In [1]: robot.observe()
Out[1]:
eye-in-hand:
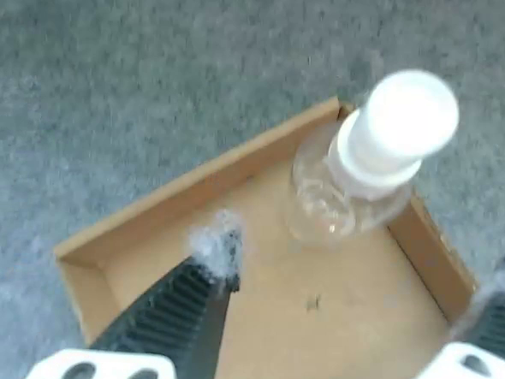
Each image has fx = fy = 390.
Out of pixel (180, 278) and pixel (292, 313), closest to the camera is pixel (180, 278).
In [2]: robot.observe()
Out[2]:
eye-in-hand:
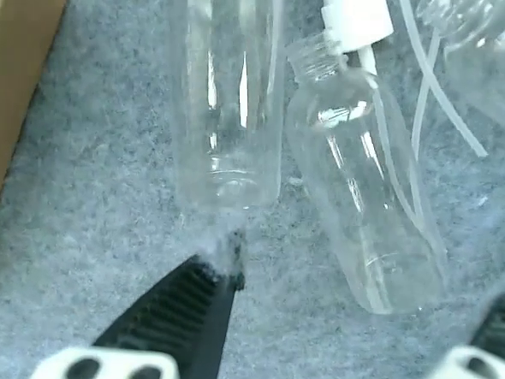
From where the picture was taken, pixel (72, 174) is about 18.3 centimeters away.
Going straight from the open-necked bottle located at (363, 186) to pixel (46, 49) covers 14.3 centimeters.
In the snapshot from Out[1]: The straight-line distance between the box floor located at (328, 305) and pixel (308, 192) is 9.2 centimeters.
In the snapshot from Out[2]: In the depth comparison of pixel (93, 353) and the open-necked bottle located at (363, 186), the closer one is pixel (93, 353).
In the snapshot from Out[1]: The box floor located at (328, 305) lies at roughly 19.8 centimeters from the camera.
